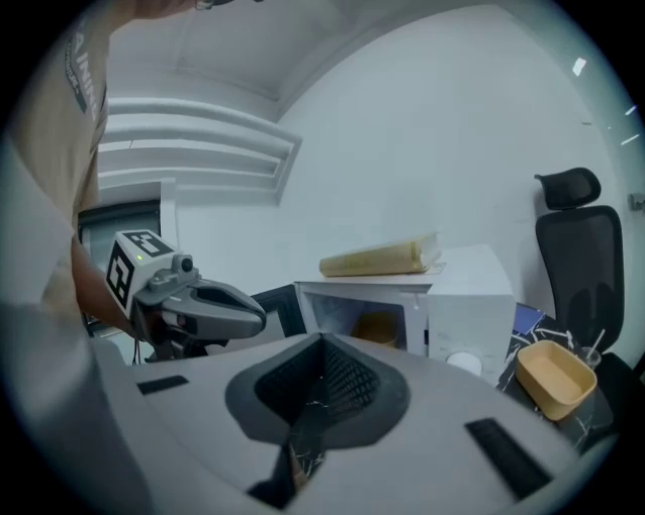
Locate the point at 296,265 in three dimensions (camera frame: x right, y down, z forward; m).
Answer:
(-0.229, 0.068, 1.339)

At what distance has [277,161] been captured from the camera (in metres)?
1.385

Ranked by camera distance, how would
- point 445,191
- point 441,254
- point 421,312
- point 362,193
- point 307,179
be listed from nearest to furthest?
point 421,312 < point 441,254 < point 445,191 < point 362,193 < point 307,179

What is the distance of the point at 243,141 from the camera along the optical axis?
0.978m

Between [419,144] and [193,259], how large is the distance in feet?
5.093

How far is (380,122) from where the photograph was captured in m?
0.656

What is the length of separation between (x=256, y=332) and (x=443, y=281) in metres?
0.208

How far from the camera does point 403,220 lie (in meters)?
0.687

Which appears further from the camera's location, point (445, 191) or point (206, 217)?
point (206, 217)

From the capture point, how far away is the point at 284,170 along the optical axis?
130.3 cm

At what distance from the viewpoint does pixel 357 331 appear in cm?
37.5

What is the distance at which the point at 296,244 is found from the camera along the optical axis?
4.270 ft

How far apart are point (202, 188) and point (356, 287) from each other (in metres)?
1.432

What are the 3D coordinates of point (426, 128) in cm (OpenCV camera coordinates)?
(49.9, -62.4, 51.6)

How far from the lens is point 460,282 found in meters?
0.124

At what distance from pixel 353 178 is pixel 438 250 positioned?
0.742 meters

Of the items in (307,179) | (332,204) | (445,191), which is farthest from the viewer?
(307,179)

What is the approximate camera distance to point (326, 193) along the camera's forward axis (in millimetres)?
998

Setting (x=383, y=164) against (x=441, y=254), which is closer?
(x=441, y=254)

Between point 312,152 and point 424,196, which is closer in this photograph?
point 424,196

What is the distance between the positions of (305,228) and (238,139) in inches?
36.40

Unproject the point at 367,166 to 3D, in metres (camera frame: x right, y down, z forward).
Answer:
(0.253, -0.517, 0.766)

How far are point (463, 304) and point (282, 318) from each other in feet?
1.318
